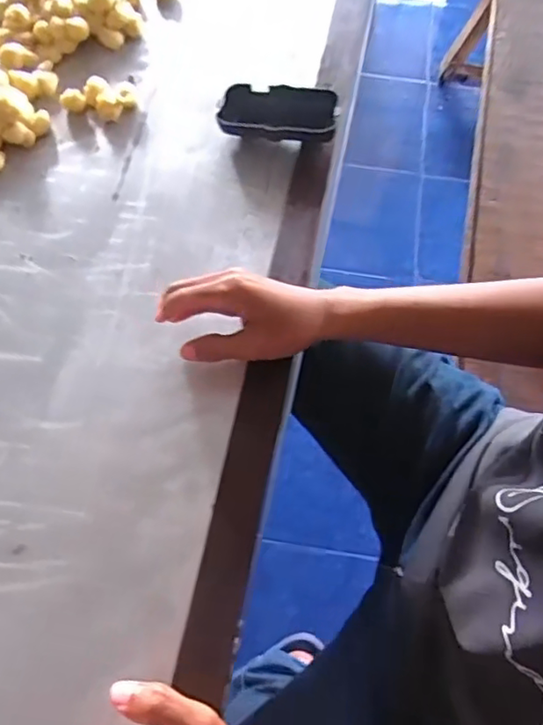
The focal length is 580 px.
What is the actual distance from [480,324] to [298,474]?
0.766 m

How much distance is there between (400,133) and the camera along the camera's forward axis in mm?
1622

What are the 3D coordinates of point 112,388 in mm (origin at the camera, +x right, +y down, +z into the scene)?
(-127, 21, 463)

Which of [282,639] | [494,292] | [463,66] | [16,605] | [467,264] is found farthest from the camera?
[463,66]

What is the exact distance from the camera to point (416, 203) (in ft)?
4.553

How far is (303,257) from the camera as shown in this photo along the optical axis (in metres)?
0.495

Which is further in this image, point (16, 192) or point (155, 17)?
point (155, 17)

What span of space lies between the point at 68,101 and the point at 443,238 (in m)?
1.007

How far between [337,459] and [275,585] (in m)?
0.523

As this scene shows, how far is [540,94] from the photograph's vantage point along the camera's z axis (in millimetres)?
882

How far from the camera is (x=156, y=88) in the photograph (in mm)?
569

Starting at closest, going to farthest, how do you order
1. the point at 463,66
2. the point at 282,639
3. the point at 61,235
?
the point at 61,235 → the point at 282,639 → the point at 463,66

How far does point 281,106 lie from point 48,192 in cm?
22.7

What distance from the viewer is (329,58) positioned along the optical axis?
0.575m

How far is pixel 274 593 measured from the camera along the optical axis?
1.057 metres

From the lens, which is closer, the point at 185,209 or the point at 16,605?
the point at 16,605

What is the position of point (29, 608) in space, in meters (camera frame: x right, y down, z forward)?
(-0.167, 0.170, 0.406)

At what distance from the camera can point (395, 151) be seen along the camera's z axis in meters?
1.437

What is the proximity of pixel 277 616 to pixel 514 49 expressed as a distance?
3.313ft

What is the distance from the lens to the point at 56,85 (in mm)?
570

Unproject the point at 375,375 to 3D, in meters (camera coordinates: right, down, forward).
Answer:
(0.110, 0.013, 0.618)

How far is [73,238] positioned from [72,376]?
12.8 cm
